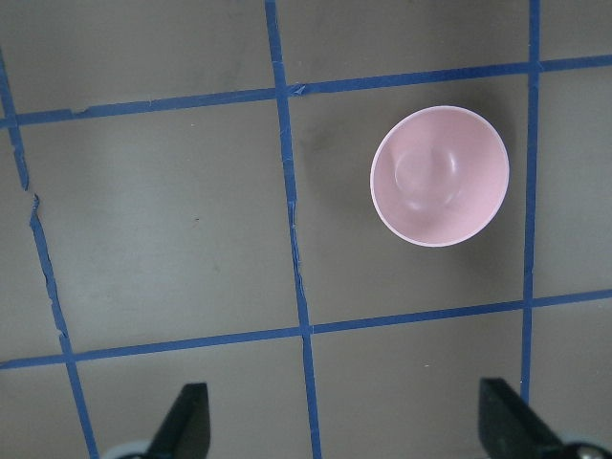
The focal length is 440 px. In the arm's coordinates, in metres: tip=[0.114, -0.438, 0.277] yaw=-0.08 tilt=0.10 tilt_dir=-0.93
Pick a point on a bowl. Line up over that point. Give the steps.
Bowl: at (441, 176)
Spot straight below the gripper: (304, 240)
Error right in the picture ≈ 0.132 m
Error up in the picture ≈ 0.060 m
Picture right, in the arm's axes = (cos(yaw), sin(yaw)) = (cos(-0.08), sin(-0.08)) = (0.997, -0.080)
Picture up, in the arm's axes = (-sin(yaw), cos(yaw)) = (0.080, 0.997)
Move = error right × picture right + error up × picture up = 0.132 × (0.997, -0.080) + 0.060 × (0.080, 0.997) = (0.136, 0.049) m
Goal = tip + move = (0.114, -0.438) + (0.136, 0.049) = (0.250, -0.389) m
Length of the move = √(0.136² + 0.049²) = 0.145 m
Lined up already (within 0.02 m)? 0.145 ≥ 0.02, so no
